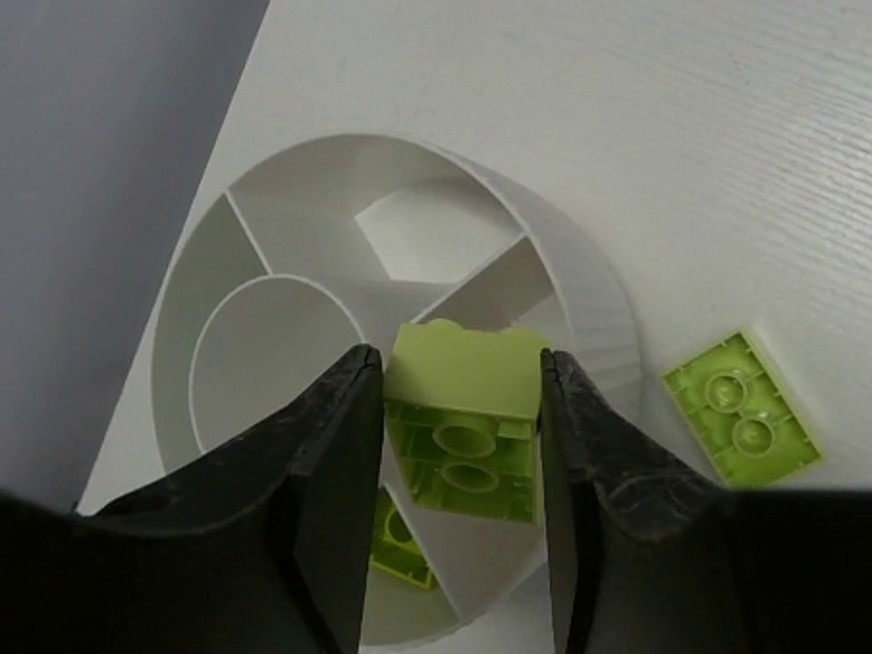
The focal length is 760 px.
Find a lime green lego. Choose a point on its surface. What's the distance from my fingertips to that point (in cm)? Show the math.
Where the fingertips would meet: pixel (463, 368), depth ≈ 14.9 cm
Lime green lego: pixel (751, 435), depth ≈ 24.0 cm
Forward = object depth - fingertip depth = 24.0 - 14.9 = 9.1 cm
Right of the fingertips ≈ 8.8 cm
Down from the fingertips ≈ 3.2 cm
Distance = √(forward² + right² + down²) = √(9.1² + 8.8² + 3.2²) = 13.1 cm
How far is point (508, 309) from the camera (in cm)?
22.2
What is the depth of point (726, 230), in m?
0.265
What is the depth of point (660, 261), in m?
0.274
